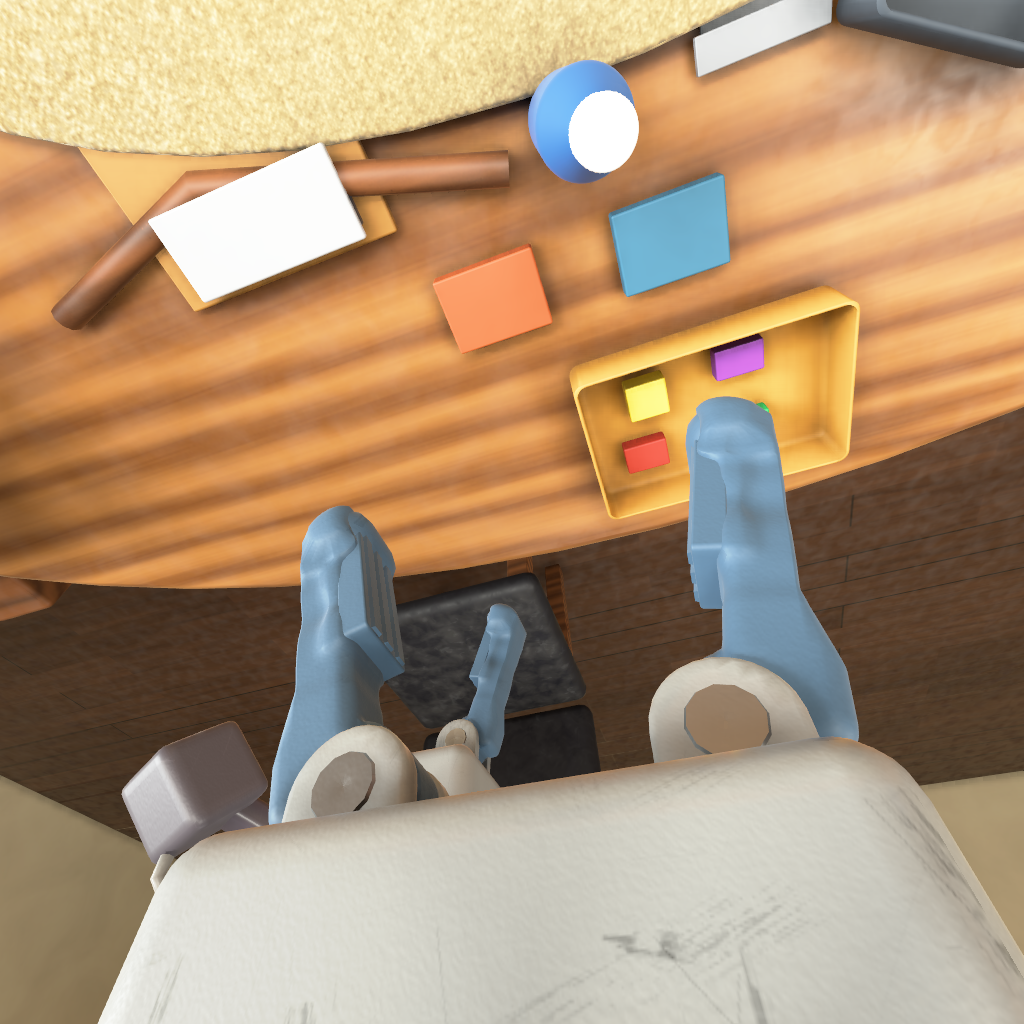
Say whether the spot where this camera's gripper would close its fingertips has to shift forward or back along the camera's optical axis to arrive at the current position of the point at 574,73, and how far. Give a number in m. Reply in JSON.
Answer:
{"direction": "forward", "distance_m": 0.128}

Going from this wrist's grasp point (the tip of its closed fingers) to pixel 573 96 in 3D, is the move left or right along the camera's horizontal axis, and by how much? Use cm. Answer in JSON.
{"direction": "right", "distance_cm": 2.5}

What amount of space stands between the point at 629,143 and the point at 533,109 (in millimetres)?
113

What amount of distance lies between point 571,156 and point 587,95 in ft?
0.08

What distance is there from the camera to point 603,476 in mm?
530

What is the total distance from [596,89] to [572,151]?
36 mm

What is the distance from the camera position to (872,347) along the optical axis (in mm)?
454

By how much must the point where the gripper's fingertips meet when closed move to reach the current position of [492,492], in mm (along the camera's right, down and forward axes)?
(-24, -15, 423)

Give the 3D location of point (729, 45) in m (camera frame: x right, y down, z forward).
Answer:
(0.134, -0.288, 0.323)

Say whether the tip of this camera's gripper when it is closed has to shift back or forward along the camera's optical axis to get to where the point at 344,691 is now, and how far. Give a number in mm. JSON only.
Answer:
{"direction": "back", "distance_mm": 37}

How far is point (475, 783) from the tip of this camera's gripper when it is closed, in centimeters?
12.5

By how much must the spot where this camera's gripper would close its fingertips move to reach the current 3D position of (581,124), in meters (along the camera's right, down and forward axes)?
(0.025, -0.155, 0.093)

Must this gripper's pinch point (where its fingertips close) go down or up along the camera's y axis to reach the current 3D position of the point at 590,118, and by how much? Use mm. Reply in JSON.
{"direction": "up", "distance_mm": 157}

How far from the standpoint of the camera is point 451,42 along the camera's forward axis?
1.041 ft

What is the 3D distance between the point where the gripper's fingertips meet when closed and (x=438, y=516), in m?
0.45

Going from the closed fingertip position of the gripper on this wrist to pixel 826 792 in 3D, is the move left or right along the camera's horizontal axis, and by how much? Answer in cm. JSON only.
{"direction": "right", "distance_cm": 2.1}

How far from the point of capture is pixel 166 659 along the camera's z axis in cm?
199.1

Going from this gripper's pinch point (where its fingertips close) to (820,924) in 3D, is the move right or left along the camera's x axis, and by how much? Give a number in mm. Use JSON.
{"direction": "right", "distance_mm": 17}

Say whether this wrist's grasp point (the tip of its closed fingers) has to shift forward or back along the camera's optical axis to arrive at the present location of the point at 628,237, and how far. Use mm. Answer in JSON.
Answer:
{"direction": "forward", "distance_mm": 260}

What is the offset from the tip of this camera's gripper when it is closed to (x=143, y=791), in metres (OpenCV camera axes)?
(-0.101, 0.079, 0.016)
